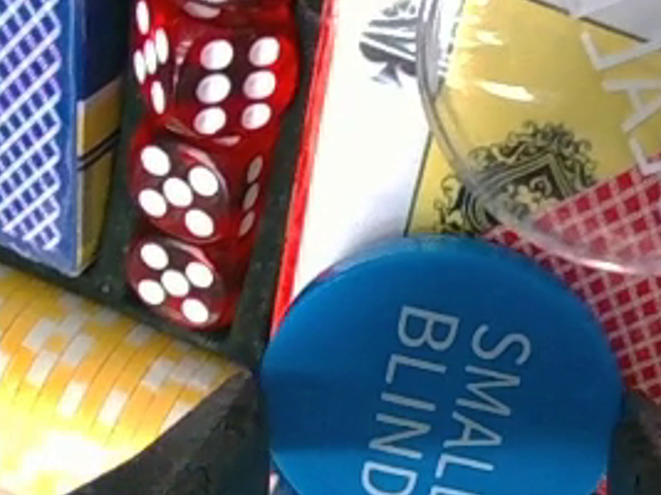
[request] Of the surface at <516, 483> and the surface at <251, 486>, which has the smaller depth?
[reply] the surface at <251, 486>
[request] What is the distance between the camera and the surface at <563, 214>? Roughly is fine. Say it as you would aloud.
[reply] one hundred thirty-two millimetres
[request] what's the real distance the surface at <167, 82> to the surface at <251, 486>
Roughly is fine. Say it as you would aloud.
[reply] fifty-five millimetres
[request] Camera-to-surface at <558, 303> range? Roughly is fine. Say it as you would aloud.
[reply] one hundred thirty-three millimetres
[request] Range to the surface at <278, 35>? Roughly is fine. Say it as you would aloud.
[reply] one hundred forty-four millimetres
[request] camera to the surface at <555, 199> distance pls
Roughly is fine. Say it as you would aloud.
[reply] one hundred thirty-one millimetres
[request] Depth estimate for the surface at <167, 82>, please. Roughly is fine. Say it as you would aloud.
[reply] one hundred forty-five millimetres
